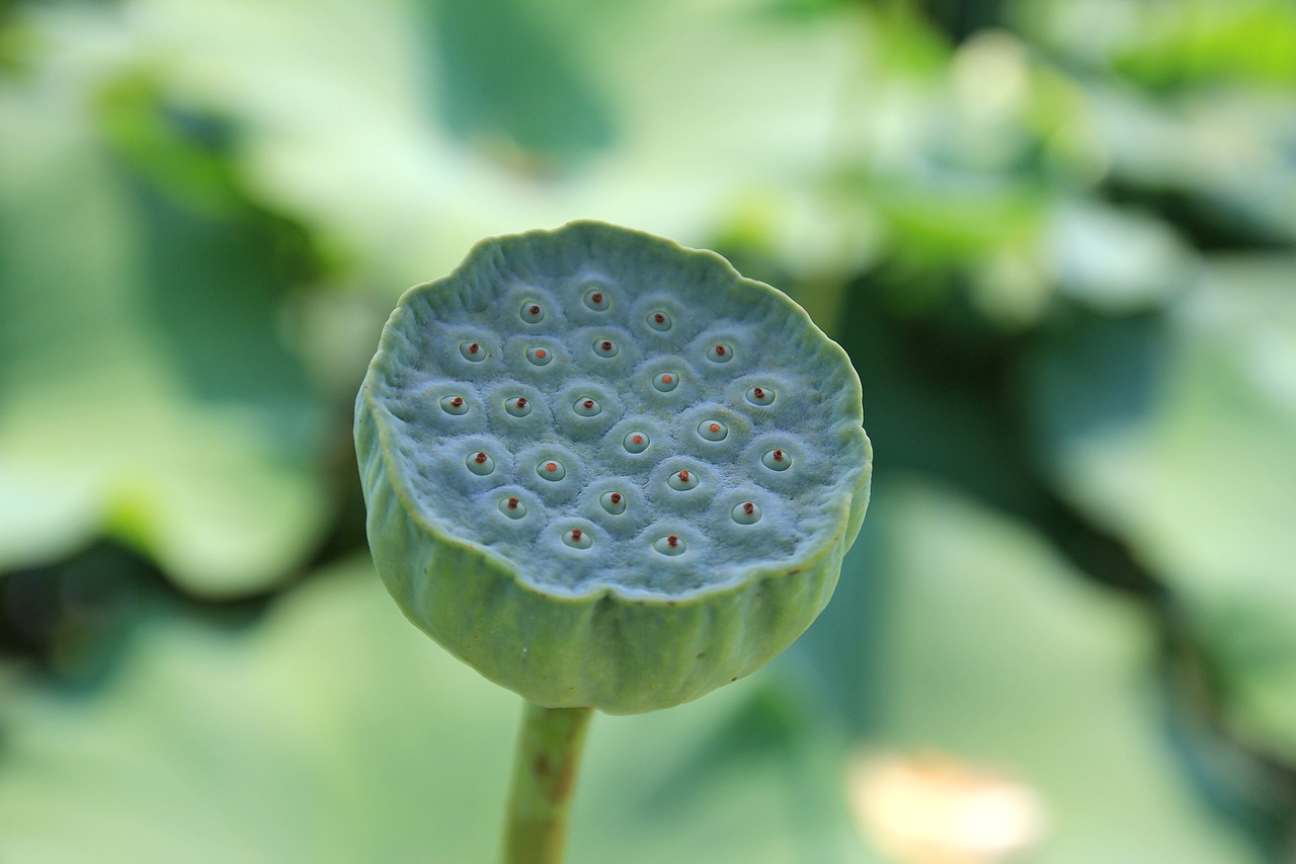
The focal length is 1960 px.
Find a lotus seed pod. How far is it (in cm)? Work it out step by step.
Pixel: (608, 467)
Opposite edges: (359, 393), (853, 537)
Apparent size = √((853 - 359)² + (537 - 393)²) = 515 px
Actual size ≈ 8.8 cm
Depth = focal length · actual size / apparent size = 1960 · 8.8 / 515 = 33.5 cm
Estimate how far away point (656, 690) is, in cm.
33.1
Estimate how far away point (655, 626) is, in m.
0.32
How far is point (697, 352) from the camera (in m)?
0.35
